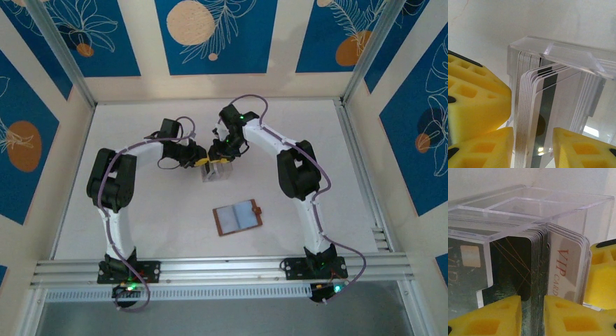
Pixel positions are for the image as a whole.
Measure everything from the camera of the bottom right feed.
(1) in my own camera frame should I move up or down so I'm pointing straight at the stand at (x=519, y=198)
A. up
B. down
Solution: A.
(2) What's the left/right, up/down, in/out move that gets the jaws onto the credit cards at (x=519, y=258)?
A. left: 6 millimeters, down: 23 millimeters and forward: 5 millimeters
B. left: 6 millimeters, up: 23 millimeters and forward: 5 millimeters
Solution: B.
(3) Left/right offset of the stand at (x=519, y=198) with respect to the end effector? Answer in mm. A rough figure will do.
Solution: Left: 10 millimeters.
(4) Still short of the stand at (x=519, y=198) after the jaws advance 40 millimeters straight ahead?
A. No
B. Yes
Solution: B.
